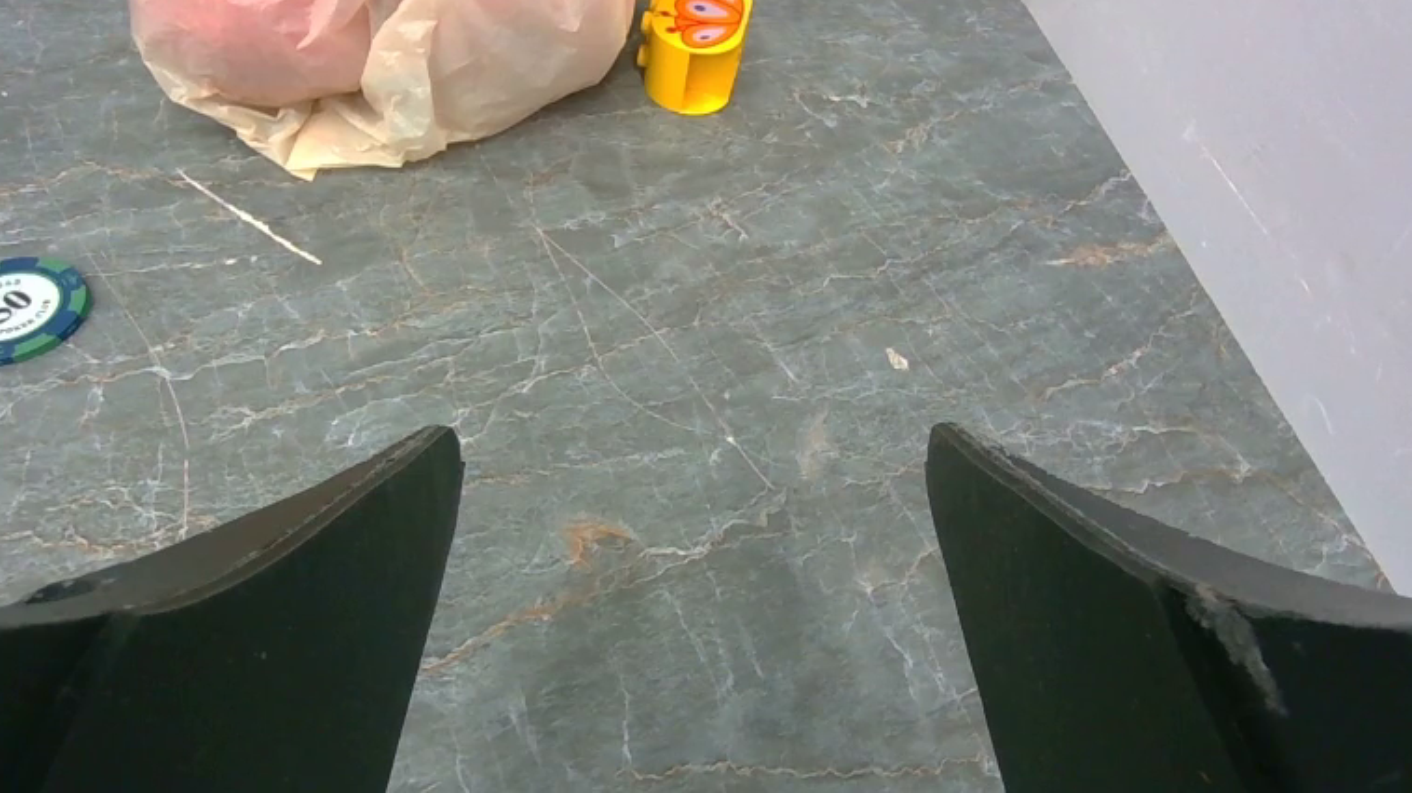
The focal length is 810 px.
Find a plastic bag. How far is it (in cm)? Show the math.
Location: (366, 28)
Edges: (135, 39), (624, 39)
Size in the image = 624 - 135 = 489 px
Actual size ≈ 16.1 cm
Distance = focal length × actual size / size in the image = 810 × 16.1 / 489 = 26.7 cm
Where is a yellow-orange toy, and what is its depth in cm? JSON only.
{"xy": [695, 19], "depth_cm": 33.4}
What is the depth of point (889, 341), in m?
0.288
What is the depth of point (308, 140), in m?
0.290
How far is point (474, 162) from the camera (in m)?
0.308
